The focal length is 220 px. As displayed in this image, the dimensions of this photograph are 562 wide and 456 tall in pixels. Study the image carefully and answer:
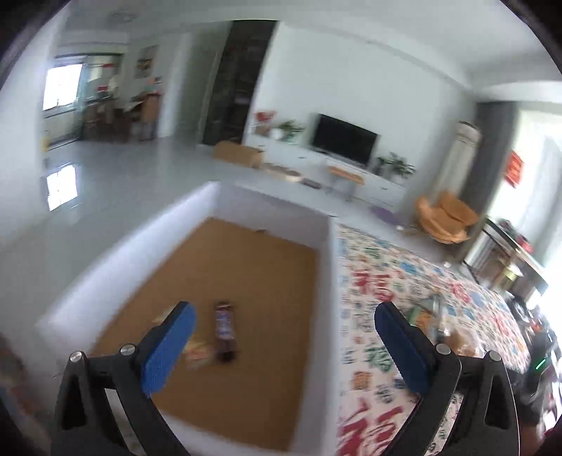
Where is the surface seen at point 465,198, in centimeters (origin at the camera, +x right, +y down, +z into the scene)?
(240.5, -58.1, 208.1)

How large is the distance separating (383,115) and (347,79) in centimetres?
71.4

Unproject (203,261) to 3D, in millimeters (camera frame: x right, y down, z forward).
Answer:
(-156, 39, 401)

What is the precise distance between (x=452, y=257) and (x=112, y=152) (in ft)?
16.374

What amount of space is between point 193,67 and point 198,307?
4374 millimetres

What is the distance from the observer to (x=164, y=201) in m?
1.661

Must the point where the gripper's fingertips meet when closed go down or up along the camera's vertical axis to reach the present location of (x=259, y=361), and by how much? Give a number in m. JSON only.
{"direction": "down", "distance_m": 0.132}

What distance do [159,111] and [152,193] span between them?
2.387 metres

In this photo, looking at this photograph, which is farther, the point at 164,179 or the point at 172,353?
the point at 164,179

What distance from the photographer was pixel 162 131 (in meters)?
3.138

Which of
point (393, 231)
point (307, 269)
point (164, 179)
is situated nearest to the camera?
point (307, 269)

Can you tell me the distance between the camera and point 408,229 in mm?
2206

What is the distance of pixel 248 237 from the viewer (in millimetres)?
506

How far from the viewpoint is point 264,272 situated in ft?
1.398

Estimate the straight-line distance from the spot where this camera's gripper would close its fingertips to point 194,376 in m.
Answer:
0.197

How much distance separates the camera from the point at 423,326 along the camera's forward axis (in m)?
0.402

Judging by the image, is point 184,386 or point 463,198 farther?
point 463,198

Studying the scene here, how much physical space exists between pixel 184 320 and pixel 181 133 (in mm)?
4447

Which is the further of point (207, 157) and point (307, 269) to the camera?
point (207, 157)

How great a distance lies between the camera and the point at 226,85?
2522 mm

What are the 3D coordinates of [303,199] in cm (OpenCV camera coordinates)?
(21.2, -45.9, 231.6)

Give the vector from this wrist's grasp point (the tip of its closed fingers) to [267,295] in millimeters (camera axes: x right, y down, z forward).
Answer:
(-30, 62, 249)

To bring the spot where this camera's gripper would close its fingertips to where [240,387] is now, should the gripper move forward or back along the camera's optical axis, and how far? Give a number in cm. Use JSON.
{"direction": "forward", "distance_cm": 9.6}

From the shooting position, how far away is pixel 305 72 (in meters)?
2.320

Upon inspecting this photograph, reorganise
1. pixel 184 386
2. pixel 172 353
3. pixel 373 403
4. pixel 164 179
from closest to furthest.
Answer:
pixel 172 353 → pixel 184 386 → pixel 373 403 → pixel 164 179

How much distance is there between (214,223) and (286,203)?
0.604 ft

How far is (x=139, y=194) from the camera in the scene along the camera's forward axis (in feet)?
5.378
